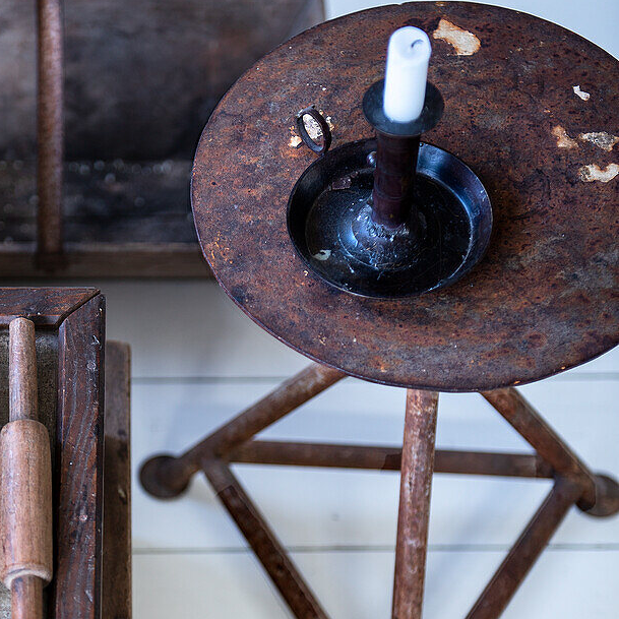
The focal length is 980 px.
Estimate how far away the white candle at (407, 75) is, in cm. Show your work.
Opposite edges: (412, 26), (399, 123)
Physical size ~ 7.8 cm
Size in pixels = sqrt((412 - 399)**2 + (123 - 26)**2) = 98 px
Distance from the camera = focal length * physical size / size in pixels = 980 * 7.8 / 98 = 78.0 cm
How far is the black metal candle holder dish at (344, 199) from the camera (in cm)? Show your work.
Opposite edges: (380, 79), (380, 298)
Physical size ~ 22.3 cm
Size in pixels = 298 - 79 = 219 px
Distance from the camera = focal length * physical size / size in pixels = 980 * 22.3 / 219 = 99.8 cm
